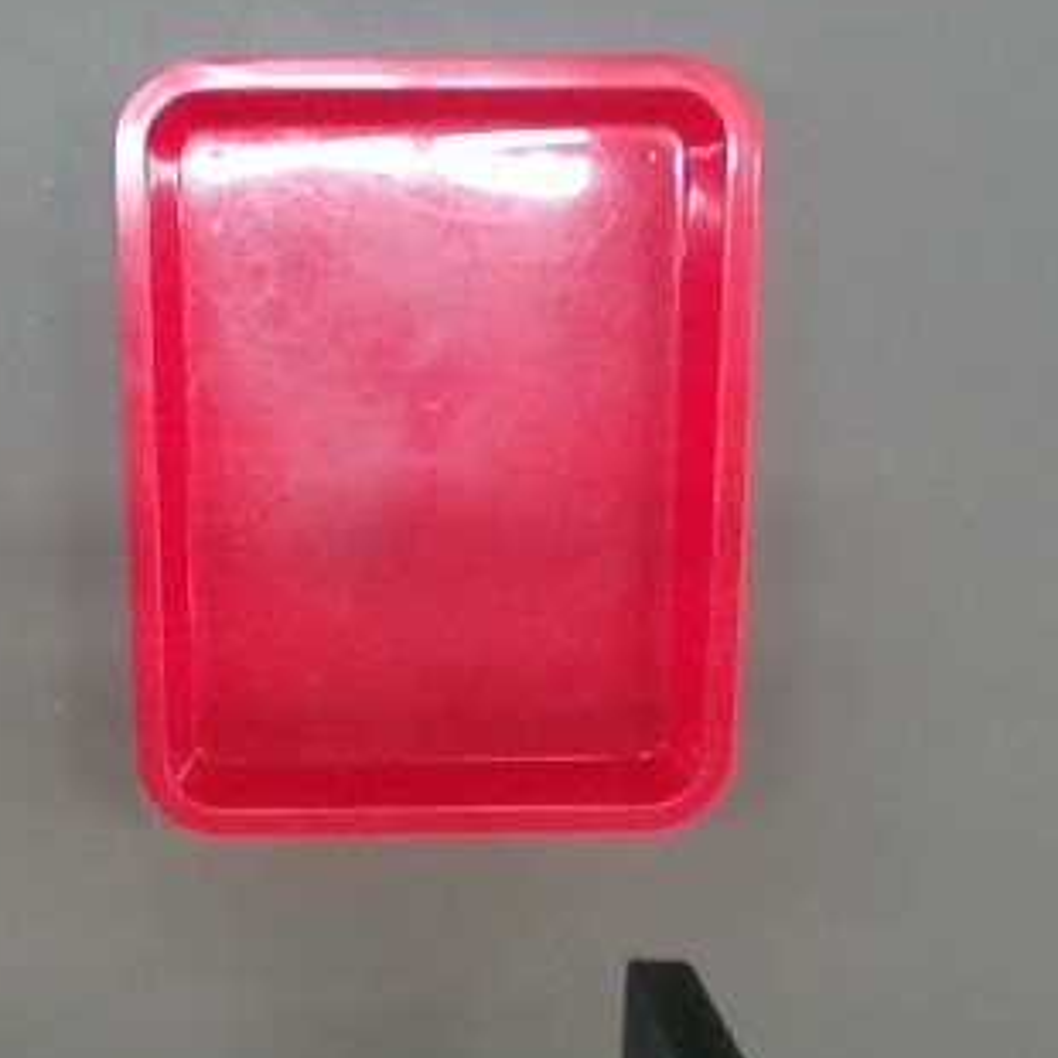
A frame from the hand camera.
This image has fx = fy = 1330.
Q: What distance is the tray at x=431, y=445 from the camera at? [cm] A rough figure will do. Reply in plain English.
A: Seen from the camera, the tray at x=431, y=445 lies at a depth of 59 cm.
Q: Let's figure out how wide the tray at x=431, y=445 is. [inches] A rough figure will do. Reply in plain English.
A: The real width of the tray at x=431, y=445 is roughly 10 in.
